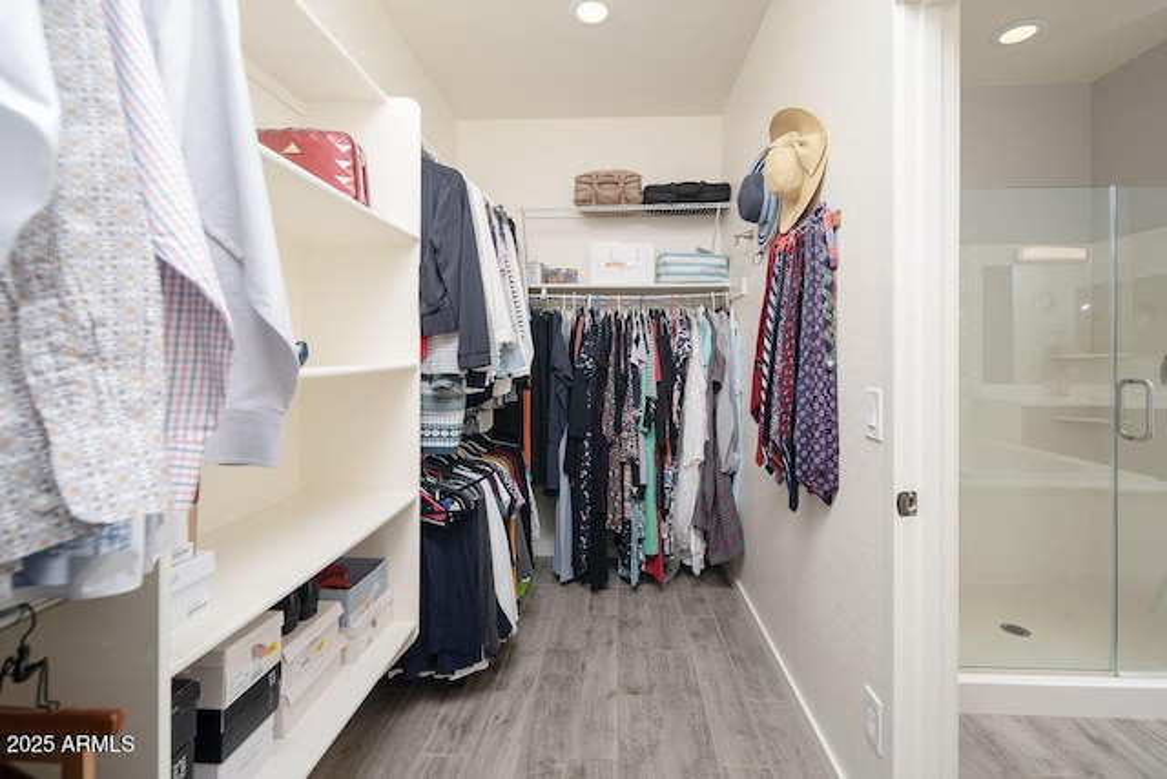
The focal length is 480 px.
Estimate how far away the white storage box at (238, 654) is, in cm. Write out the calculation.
Edges: (198, 702), (282, 638)
Physical span ≈ 20.2 cm
Apparent span = √((282 − 198)² + (702 − 638)²) = 106 px
Depth = focal length × physical span / apparent span = 480 × 20.2 / 106 = 91.5 cm
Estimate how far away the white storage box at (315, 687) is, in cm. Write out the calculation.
Edges: (344, 642), (275, 727)
Physical span ≈ 25.7 cm
Apparent span = √((344 − 275)² + (727 − 642)²) = 109 px
Depth = focal length × physical span / apparent span = 480 × 25.7 / 109 = 113.2 cm
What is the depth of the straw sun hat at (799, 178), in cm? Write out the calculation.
Edges: (795, 107), (786, 233)
Physical span ≈ 39.4 cm
Apparent span = √((795 − 786)² + (233 − 107)²) = 126 px
Depth = focal length × physical span / apparent span = 480 × 39.4 / 126 = 150.1 cm
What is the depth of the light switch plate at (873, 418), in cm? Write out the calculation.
Edges: (874, 387), (874, 442)
Physical span ≈ 12.9 cm
Apparent span = 442 − 387 = 55 px
Depth = focal length × physical span / apparent span = 480 × 12.9 / 55 = 112.6 cm
